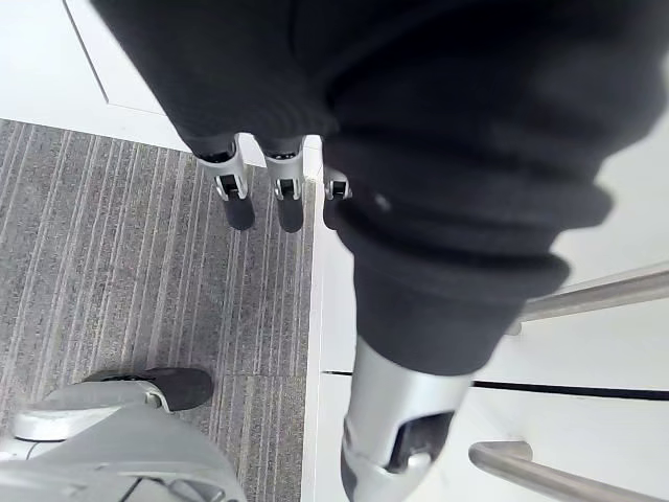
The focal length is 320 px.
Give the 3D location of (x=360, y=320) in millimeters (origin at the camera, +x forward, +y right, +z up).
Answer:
(70, 4, -14)

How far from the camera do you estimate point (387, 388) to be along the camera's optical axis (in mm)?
67

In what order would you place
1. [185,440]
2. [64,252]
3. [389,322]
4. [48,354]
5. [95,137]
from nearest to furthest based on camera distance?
[389,322] → [185,440] → [48,354] → [64,252] → [95,137]

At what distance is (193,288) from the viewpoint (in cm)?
56.1

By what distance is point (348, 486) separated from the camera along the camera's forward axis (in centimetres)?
8.8

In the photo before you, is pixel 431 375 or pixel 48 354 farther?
pixel 48 354

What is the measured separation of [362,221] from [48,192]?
68.9 cm

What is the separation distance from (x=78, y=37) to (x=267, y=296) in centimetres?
43.7

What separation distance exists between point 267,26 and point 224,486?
0.726ft

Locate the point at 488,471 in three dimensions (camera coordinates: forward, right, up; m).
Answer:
(0.129, 0.060, -0.087)

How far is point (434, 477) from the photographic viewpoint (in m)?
0.21

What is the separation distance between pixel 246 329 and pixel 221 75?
55.3 centimetres

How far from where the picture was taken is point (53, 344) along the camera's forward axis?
1.597 ft

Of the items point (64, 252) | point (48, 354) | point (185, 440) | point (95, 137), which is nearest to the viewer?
point (185, 440)

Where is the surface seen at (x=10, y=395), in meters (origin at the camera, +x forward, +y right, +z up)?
(0.458, -0.490, -0.202)

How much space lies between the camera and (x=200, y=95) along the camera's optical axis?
7.2cm

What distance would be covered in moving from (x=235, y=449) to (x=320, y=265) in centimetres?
34.6

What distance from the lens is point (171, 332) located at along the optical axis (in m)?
0.54

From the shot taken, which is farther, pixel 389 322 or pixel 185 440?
pixel 185 440

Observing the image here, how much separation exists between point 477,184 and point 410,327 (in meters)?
0.03

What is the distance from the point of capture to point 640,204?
124mm

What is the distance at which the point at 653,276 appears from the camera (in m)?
0.08

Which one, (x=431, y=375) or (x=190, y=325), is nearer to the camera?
(x=431, y=375)
